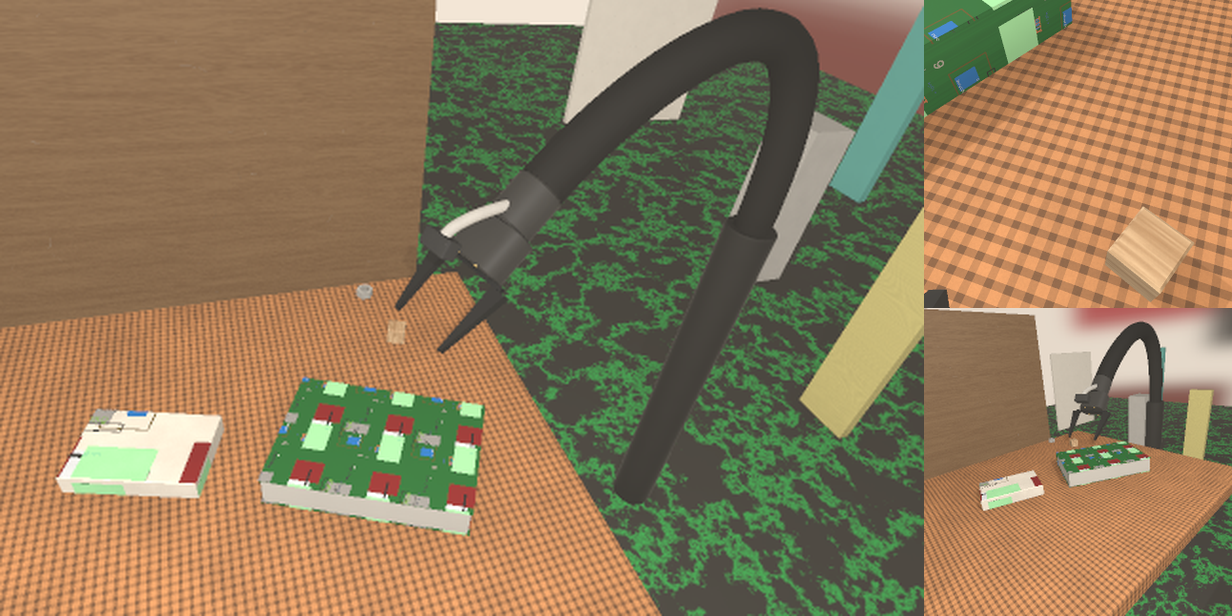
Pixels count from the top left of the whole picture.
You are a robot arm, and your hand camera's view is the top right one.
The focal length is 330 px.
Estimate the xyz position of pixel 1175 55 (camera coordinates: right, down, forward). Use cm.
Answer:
(5.4, -5.5, 18.4)

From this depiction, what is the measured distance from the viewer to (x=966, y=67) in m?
0.165

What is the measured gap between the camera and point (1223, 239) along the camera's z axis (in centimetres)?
12.9

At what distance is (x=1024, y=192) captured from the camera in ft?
0.467

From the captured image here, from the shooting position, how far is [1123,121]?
0.161m

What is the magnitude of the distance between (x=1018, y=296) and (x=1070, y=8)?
155 mm

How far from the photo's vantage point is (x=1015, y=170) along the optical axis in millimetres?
148

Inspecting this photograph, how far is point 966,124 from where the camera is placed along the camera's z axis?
162mm

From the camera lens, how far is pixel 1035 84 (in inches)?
6.90

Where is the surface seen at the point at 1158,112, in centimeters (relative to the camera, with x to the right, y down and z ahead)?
(4.0, -2.1, 16.4)

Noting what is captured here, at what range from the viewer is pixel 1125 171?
146 millimetres

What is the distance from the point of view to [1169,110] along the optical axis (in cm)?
16.4

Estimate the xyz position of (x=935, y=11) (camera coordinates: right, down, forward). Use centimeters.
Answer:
(-6.5, -6.6, 15.5)
